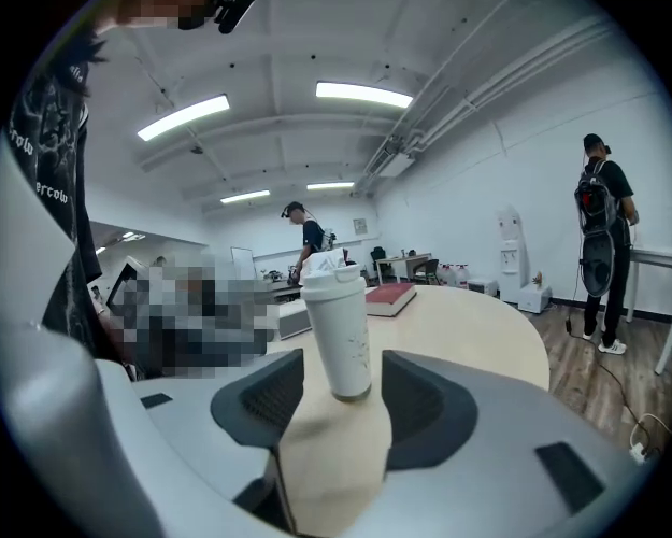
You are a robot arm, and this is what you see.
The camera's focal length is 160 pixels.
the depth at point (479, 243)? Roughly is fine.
218 centimeters.

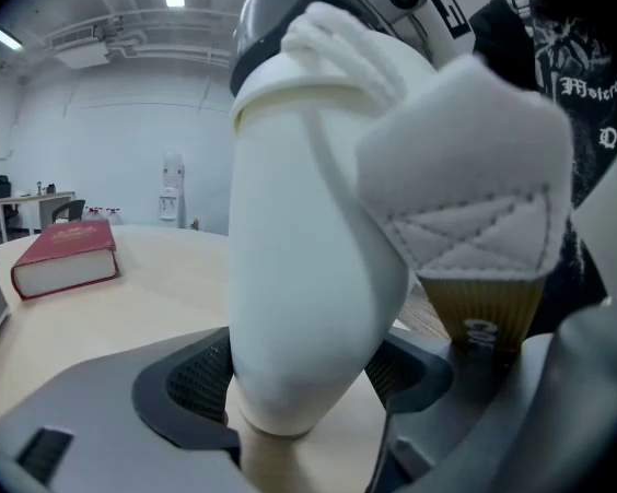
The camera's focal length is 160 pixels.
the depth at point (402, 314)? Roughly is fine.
192 centimeters.

